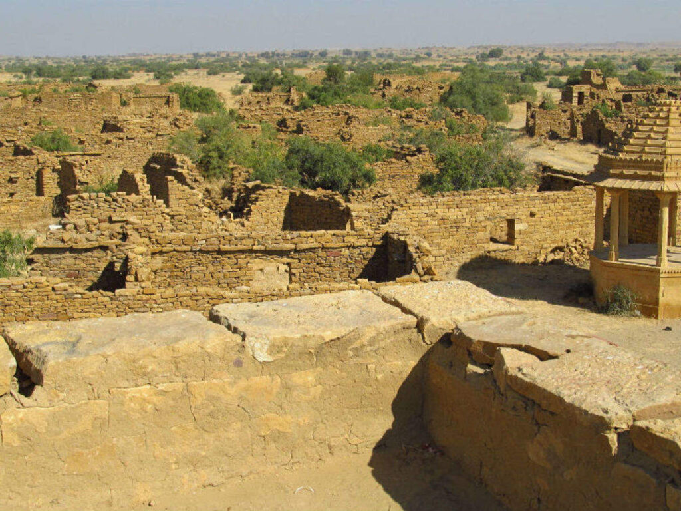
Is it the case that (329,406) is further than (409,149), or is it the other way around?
(409,149)

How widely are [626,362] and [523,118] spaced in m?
36.4

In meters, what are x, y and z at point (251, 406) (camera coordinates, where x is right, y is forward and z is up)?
(-0.46, 4.19, -0.77)

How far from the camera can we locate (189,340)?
4055 mm

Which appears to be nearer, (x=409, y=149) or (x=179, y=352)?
(x=179, y=352)

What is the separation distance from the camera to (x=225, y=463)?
164 inches

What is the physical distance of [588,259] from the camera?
14.7m

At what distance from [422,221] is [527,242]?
86.2 inches

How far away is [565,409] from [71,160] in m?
16.4

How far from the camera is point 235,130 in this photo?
74.3ft

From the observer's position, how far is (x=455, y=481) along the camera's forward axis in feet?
14.3

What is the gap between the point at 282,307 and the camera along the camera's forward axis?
185 inches

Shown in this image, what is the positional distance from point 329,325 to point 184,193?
1161cm

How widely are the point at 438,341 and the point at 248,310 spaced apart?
1.09 m

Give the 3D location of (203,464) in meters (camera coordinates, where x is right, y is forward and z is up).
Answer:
(-0.69, 4.13, -1.06)

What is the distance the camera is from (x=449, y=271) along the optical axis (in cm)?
1376

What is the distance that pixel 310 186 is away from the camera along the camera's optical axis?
17781 millimetres

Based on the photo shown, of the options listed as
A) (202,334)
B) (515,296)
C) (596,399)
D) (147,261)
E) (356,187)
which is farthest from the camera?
(356,187)

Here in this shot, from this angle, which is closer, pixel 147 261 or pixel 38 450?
pixel 38 450

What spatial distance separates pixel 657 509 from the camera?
10.6 feet

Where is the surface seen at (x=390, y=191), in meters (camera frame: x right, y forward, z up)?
(1.00, 16.19, 1.26)

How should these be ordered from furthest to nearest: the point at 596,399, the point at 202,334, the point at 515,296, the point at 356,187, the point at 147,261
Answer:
the point at 356,187 > the point at 515,296 > the point at 147,261 > the point at 202,334 > the point at 596,399

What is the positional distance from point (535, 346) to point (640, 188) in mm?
8232
